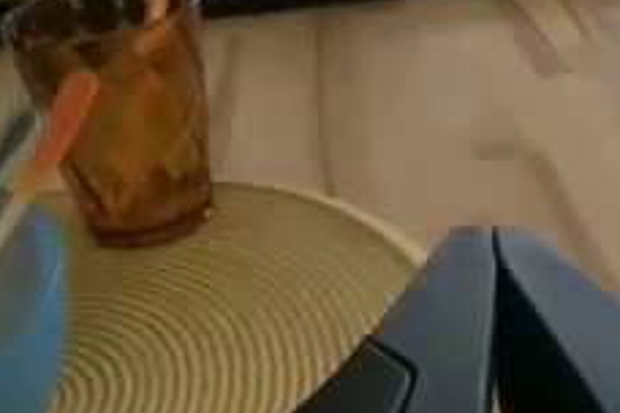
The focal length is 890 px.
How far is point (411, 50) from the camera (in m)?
0.638
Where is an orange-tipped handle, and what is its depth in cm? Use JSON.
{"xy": [74, 101], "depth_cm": 35.8}
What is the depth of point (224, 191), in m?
0.467
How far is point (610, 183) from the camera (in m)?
0.448
